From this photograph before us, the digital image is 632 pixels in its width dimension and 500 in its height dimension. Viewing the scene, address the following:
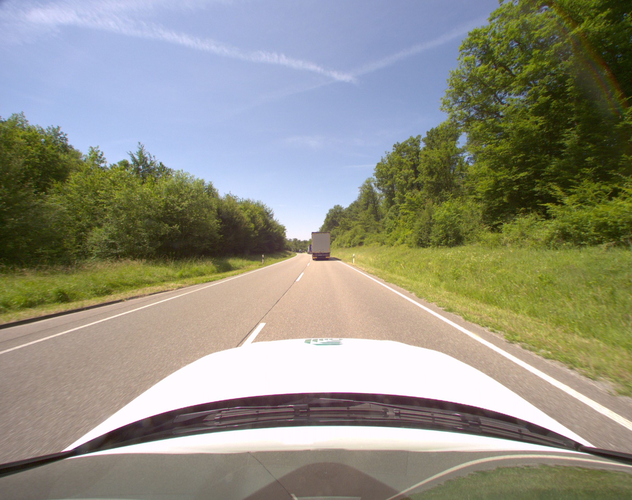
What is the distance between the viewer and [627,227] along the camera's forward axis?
26.1 feet

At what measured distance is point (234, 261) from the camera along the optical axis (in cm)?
2562

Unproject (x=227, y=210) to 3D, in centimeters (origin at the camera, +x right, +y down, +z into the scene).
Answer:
(-1157, -467, 2932)

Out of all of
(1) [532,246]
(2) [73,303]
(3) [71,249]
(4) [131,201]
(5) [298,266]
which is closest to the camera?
(2) [73,303]

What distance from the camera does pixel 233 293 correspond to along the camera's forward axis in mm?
8535

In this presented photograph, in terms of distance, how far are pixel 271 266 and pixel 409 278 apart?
13.6 metres

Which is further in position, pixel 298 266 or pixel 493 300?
pixel 298 266

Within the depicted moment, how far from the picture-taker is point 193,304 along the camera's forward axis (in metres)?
6.85

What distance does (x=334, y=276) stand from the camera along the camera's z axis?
13166 millimetres

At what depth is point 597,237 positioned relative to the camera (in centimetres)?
889

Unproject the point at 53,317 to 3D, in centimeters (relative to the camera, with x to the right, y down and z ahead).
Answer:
(-654, 165, 579)

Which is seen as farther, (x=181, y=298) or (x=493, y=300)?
(x=181, y=298)

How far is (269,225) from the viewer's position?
2139 inches

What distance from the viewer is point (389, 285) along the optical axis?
983 cm

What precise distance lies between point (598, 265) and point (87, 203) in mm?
28065

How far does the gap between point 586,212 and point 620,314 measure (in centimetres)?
618

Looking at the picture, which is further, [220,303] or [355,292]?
[355,292]

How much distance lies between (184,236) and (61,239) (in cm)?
793

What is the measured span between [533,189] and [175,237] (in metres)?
28.0

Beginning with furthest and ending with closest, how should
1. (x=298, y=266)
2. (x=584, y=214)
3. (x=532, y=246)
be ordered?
1. (x=298, y=266)
2. (x=532, y=246)
3. (x=584, y=214)

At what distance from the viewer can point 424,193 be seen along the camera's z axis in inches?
1305

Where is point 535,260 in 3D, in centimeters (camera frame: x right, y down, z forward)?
(835, 46, 919)

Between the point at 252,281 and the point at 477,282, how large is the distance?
995 cm
